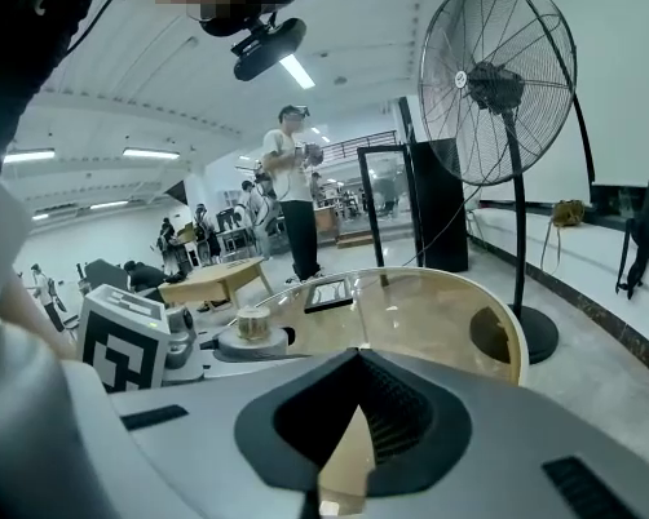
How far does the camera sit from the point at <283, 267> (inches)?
Around 119.3 in.
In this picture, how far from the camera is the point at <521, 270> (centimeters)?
Estimated at 55.6 cm.
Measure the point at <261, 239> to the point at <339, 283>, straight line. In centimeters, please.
361.8 cm
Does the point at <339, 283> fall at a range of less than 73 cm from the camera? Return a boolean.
true
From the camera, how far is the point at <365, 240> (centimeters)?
The depth is 340.2 cm.
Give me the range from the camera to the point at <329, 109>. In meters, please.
Approximately 3.603 m.
